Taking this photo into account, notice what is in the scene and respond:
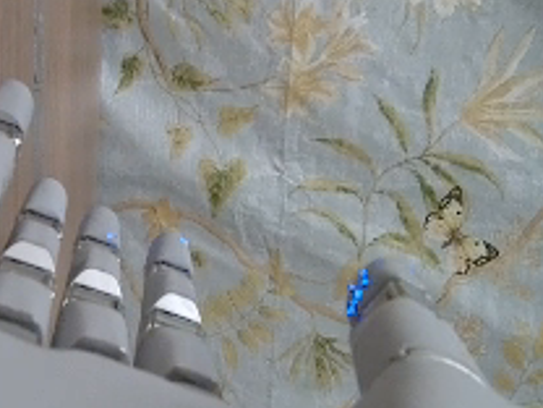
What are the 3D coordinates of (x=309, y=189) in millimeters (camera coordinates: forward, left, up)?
(594, -31, 12)

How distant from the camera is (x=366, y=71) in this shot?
1.876 feet

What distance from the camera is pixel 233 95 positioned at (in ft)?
1.823

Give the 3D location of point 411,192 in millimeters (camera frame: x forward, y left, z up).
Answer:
(603, -125, 9)

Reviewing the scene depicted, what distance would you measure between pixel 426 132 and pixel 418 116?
0.052ft

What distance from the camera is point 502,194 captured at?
0.610 meters

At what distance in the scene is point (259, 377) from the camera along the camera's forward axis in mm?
642

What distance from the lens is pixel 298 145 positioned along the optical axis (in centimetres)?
58.3

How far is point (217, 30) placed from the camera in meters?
0.539

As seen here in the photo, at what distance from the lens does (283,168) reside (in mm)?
587

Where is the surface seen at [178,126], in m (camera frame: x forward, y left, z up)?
(0.559, 0.093, 0.069)

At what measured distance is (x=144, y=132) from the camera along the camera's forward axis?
55.5cm

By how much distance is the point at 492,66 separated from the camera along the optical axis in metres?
0.578

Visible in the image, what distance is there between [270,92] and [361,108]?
0.086 metres

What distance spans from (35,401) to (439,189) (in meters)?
0.570

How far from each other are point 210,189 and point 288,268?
4.40 inches
